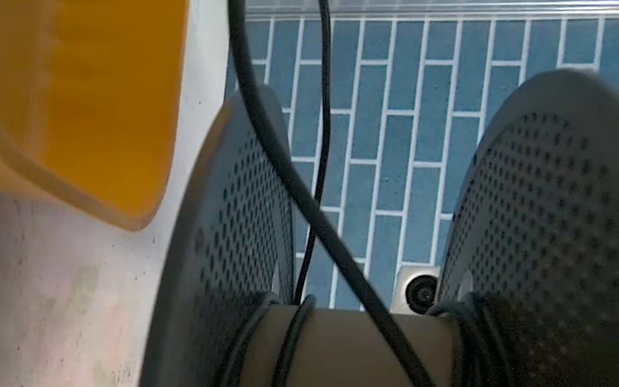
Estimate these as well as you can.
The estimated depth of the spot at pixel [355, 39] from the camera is 77.8 centimetres.
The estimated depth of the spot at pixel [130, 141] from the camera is 22.5 centimetres.
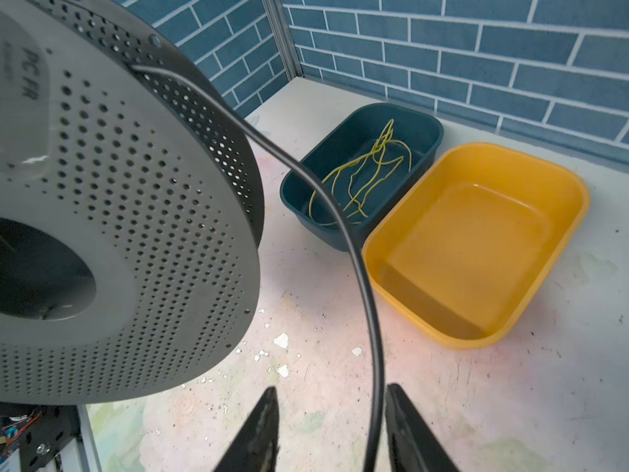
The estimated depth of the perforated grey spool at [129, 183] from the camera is 10.0 centimetres.
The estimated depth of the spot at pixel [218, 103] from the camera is 14.1 centimetres.
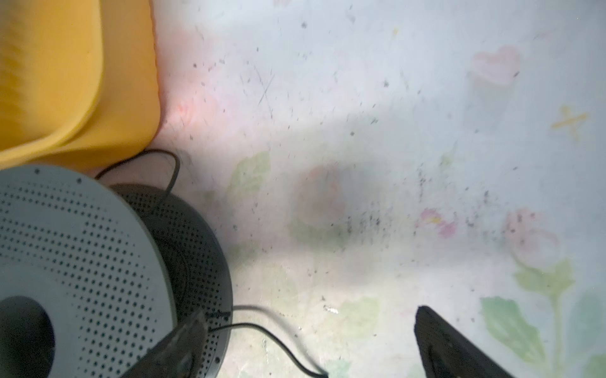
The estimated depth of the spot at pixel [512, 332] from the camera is 15.4 centimetres.
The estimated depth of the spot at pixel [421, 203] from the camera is 16.9 centimetres.
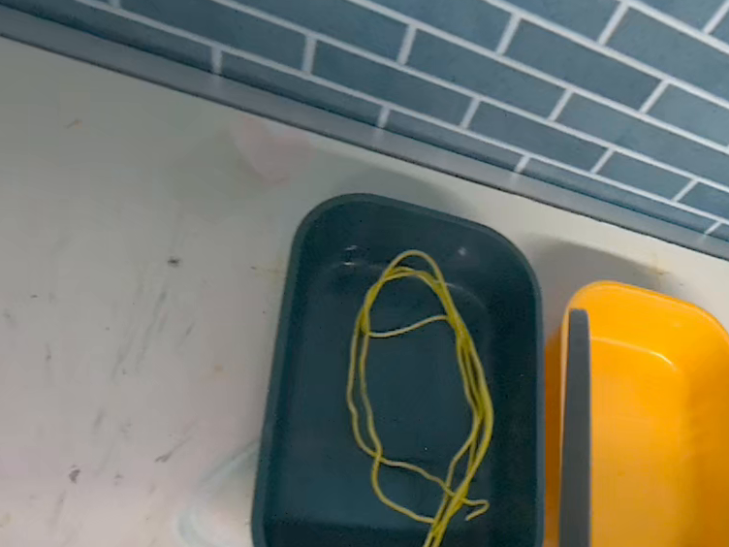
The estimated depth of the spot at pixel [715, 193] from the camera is 57.6 centimetres.
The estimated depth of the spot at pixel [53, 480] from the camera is 41.0 centimetres.
